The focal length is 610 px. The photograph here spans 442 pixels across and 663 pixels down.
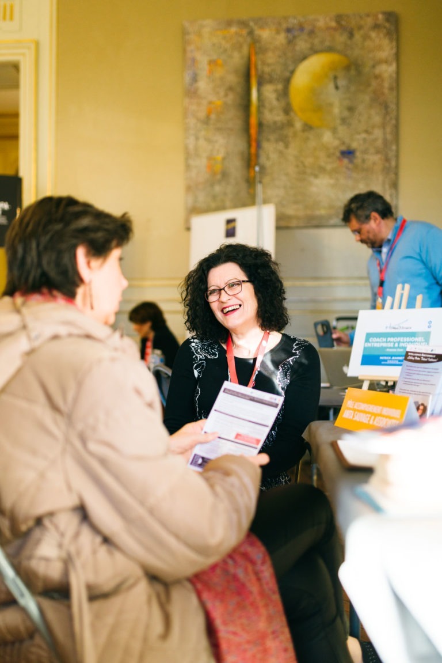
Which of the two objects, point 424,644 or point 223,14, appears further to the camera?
point 223,14

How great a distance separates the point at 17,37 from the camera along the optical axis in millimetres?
5547

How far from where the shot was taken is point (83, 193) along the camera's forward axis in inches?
218

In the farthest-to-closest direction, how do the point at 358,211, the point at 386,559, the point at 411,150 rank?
1. the point at 411,150
2. the point at 358,211
3. the point at 386,559

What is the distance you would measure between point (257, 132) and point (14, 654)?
190 inches

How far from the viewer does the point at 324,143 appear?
17.0 feet

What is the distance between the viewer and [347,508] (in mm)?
1140

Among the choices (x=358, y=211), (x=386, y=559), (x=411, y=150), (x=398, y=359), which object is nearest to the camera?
(x=386, y=559)

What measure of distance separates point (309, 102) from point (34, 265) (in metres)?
4.57

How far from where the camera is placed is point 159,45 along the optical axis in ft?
17.8

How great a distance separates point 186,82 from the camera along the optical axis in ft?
17.6

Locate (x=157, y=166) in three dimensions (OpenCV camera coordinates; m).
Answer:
(-0.57, -1.47, 5.46)

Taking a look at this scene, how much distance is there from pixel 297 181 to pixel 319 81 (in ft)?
2.86

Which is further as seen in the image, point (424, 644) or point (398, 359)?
point (398, 359)

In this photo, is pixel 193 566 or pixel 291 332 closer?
pixel 193 566

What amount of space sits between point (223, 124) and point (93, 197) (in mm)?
1328

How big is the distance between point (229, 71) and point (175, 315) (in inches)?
85.5

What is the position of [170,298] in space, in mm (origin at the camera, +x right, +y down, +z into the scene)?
(-450, -299, 5477)

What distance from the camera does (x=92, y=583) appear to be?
37.9 inches

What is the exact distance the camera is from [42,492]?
3.11 feet

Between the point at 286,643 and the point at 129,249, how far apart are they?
4.65 metres

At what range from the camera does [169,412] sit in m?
2.18

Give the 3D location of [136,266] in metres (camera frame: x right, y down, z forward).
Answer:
(-0.76, -0.58, 5.49)
